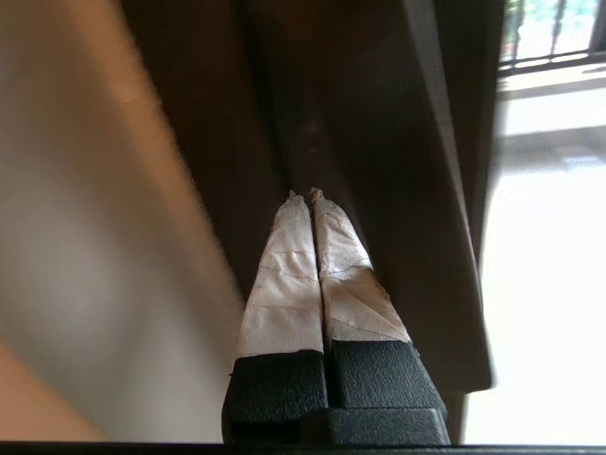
Which is further into the scene, the point at (594,323) or the point at (565,144)?
[A] the point at (594,323)
[B] the point at (565,144)

[B]

If you stretched a string from the point at (573,312) straight to the point at (594,323), how long would it be?
[A] 0.111 m
[B] 0.051 m

[B]

distance from camera to the point at (593,281)?
[A] 1.207 m
[B] 11.747 m
[C] 2.577 m
[D] 5.502 m

[A]

Along the viewing direction, how far away is the point at (560,390)?
[A] 1.026 m
[B] 0.598 m
[C] 0.349 m

[A]

Estimate how far from the lens the point at (600,346) is.
[A] 1.070 m
[B] 1.734 m

[A]

Camera distance of the point at (573,312)?
[A] 2.389 m
[B] 1.151 m

[B]

Distance of the point at (581,417) from the lens?
[A] 0.979 m
[B] 0.456 m
[C] 4.518 m
[D] 2.103 m

[A]

